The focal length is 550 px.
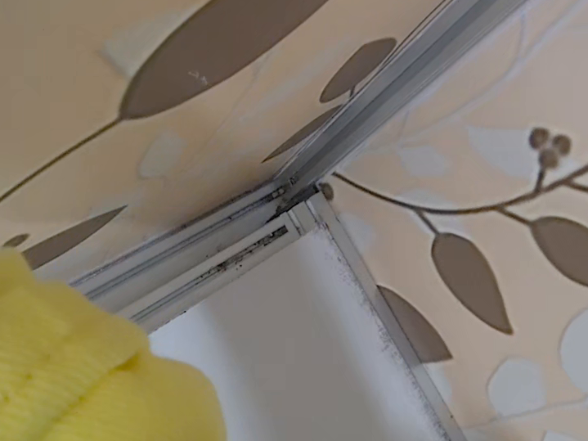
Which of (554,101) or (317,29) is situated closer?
(317,29)

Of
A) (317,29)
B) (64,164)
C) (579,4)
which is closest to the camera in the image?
(64,164)

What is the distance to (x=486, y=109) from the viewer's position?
49.5cm

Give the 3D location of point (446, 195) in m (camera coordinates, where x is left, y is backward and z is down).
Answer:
(-0.140, -0.547, -0.017)

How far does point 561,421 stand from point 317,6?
1.471 ft

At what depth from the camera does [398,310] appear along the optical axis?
2.072 ft

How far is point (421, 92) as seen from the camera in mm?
525

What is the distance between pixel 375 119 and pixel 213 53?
0.310m

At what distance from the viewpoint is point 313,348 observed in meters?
0.539

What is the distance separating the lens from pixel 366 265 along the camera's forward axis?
639mm

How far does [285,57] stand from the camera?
0.325 meters

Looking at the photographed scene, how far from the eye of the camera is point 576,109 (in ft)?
1.476

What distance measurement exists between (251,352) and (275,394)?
4.3cm

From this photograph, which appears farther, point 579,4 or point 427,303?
point 427,303

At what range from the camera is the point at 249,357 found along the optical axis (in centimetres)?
49.7

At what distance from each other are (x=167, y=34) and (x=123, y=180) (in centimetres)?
13.4

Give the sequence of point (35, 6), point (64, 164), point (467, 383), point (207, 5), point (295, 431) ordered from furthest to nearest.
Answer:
point (467, 383)
point (295, 431)
point (64, 164)
point (207, 5)
point (35, 6)

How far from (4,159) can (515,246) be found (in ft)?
1.431

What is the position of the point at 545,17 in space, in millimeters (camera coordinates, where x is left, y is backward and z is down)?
(-178, -446, -133)

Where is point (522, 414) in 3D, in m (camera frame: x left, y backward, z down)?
(-0.229, -0.567, 0.187)

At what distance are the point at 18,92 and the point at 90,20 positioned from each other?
0.033 metres

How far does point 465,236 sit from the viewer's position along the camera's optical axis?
545mm
